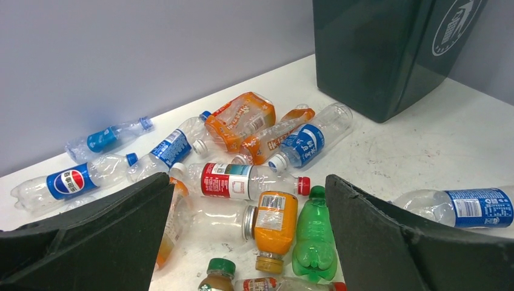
If the end effector travels 13cm straight along where it's pointed, does it stop short of the orange bottle @ (275, 221)? Yes or no?
no
How far back from the lens is the green bottle @ (314, 254)? No need to be exact.
34cm
From the wrist camera view, is the orange bottle @ (275, 221) on the gripper's left side? Yes or no?
no
To grab the green bottle @ (314, 254), do I steer left or right?
right
